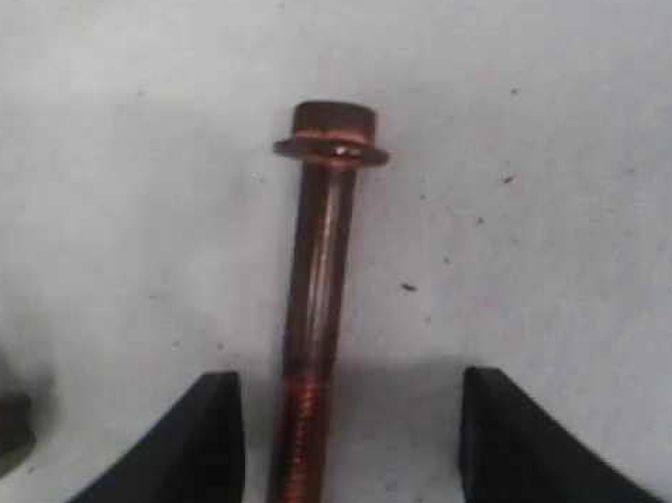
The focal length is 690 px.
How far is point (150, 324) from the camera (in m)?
0.139
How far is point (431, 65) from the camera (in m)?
0.139
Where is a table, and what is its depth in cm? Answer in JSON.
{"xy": [595, 135], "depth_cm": 13.6}
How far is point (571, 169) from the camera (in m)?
0.135
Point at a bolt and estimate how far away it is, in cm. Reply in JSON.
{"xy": [320, 320], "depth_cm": 12.6}
